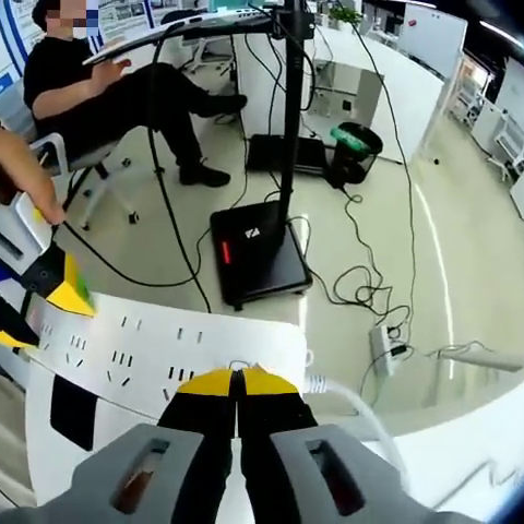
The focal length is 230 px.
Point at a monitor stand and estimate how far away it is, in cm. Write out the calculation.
Location: (261, 262)
Edge pixels: (217, 264), (298, 241)
Span in pixels = sqrt((298 - 217)^2 + (264 - 241)^2) = 84 px
Actual span: about 35.3 cm
Depth = focal length * actual span / span in pixels = 230 * 35.3 / 84 = 96.7 cm
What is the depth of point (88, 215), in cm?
120.1
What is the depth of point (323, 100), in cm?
158.4
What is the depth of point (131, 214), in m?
1.157
